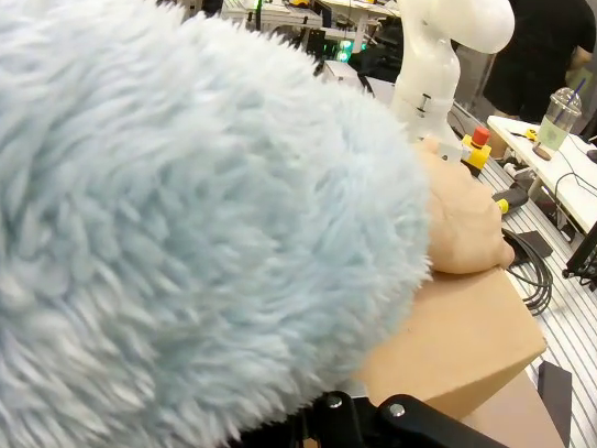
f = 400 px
Q1. The spot at <268, 25> — depth (metres)?
A1. About 1.895 meters.

Q2. How far off is the spot at <497, 265> from whoever took this picture (metres)?
A2. About 0.241 meters.

Q3. what depth is the spot at <552, 116> at
Give it in metres.
A3. About 0.812 meters.

Q4. What distance separates the spot at <479, 164> from the spot at <497, 265> (metres)?
A4. About 0.675 meters.

Q5. The spot at <418, 94> or the spot at <489, 170>, which one's closer?
A5. The spot at <418, 94>.

